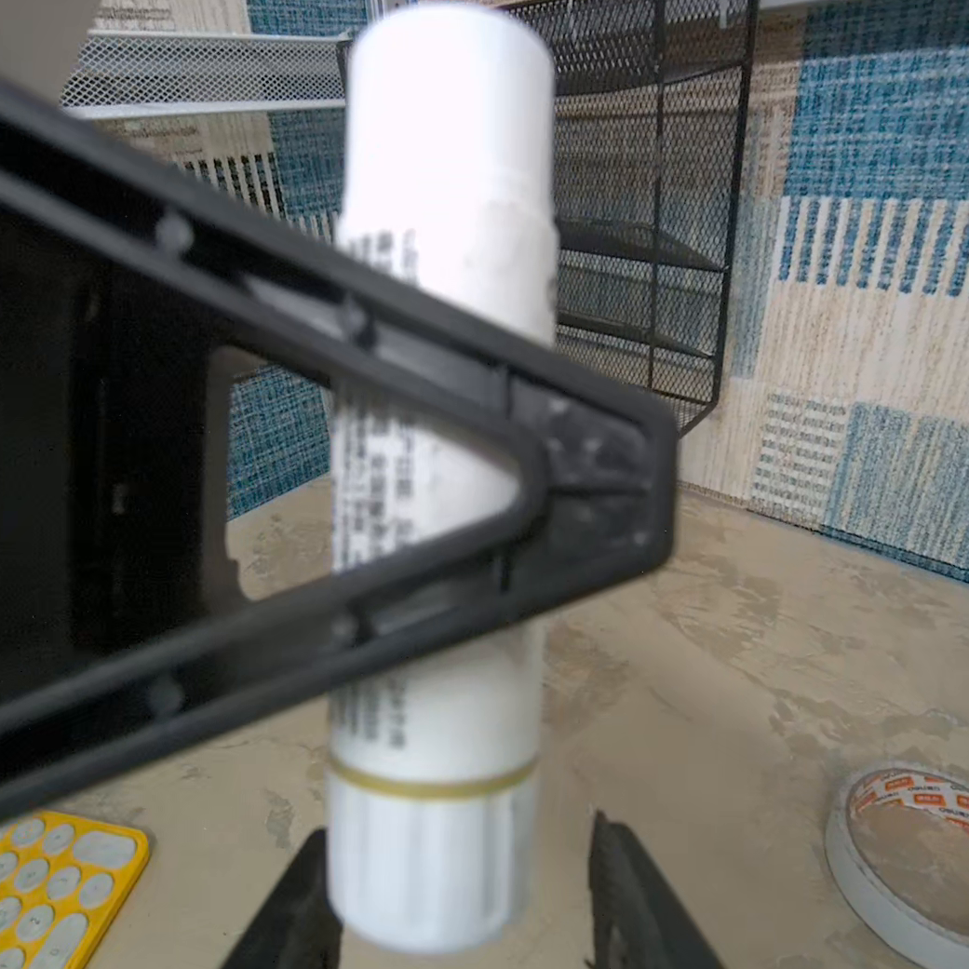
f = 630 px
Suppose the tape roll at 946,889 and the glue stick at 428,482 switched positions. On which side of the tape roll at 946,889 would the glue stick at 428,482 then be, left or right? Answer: right
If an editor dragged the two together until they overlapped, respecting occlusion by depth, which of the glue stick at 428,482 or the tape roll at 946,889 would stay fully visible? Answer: the glue stick
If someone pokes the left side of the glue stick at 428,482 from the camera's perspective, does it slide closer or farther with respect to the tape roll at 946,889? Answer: closer
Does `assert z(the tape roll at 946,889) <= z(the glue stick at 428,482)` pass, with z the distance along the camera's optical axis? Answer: no
